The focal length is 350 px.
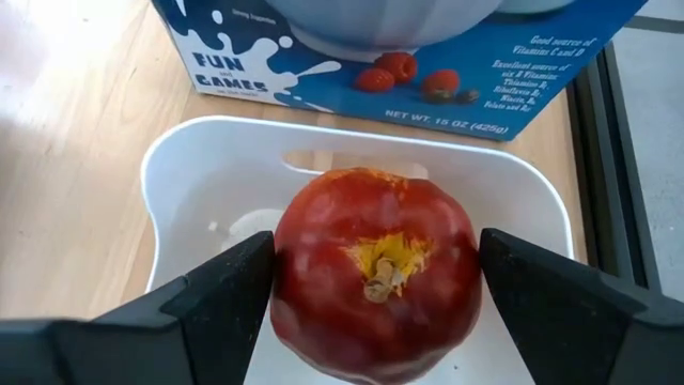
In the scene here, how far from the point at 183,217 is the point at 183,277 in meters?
0.065

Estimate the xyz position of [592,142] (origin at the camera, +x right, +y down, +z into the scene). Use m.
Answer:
(0.144, -0.027, 0.197)

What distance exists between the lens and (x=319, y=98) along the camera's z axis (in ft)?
0.641

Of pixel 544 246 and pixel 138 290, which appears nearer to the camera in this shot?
pixel 544 246

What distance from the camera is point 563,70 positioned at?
14.7 cm

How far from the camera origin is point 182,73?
0.210 meters

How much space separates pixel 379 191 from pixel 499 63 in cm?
9.4

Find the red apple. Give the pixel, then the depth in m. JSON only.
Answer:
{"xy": [373, 272], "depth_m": 0.088}

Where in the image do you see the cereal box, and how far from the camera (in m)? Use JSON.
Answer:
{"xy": [429, 54], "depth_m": 0.149}

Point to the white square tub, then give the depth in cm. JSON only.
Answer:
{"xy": [192, 203], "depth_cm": 13.7}

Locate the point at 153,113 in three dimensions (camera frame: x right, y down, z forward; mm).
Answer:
(-109, -45, 201)

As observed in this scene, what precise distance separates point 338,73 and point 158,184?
100mm

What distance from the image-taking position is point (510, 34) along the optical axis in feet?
0.435

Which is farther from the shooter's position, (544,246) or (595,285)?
(544,246)

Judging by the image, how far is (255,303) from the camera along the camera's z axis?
0.298ft

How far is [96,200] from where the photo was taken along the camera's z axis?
0.182 metres

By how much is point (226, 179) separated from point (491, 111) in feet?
0.447

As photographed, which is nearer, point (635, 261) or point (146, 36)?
point (635, 261)

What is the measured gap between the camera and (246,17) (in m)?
0.152

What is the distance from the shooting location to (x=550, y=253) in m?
0.085
